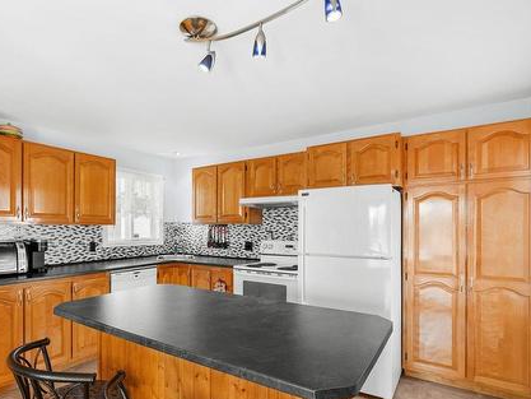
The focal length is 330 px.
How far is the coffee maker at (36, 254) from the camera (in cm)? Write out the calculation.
Edge pixels: (36, 240), (36, 274)
Real span ≈ 32.1 cm
Apparent span = 274 - 240 = 34 px
Distance from the camera = focal length × real span / apparent span = 330 × 32.1 / 34 = 311.6 cm
